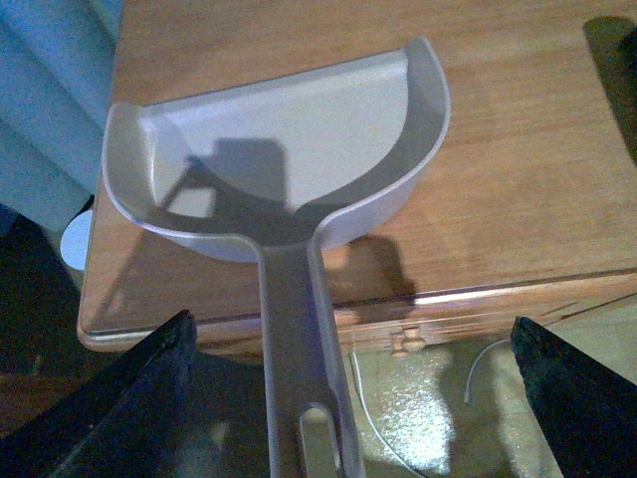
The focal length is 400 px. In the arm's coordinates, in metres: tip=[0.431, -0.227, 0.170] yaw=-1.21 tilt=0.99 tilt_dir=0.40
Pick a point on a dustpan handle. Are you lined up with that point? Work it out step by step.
Dustpan handle: pixel (300, 378)
Going straight down, the gripper lands at: (346, 366)
Gap right in the image ≈ -0.019 m
Gap up in the image ≈ -0.004 m
Image right, in the arm's axes = (cos(yaw), sin(yaw)) = (cos(-1.21), sin(-1.21)) = (0.353, -0.936)
Image up, in the arm's axes = (-sin(yaw), cos(yaw)) = (0.936, 0.353)
Move = gap right * image right + gap up * image up = -0.019 * (0.353, -0.936) + (-0.004) * (0.936, 0.353) = (-0.010, 0.016) m
New position = tip + move = (0.431, -0.227) + (-0.010, 0.016) = (0.421, -0.211) m
Length of the move = sqrt((-0.010)^2 + 0.016^2) = 0.019 m
Lined up (within 0.02 m)? 0.019 < 0.02, so yes
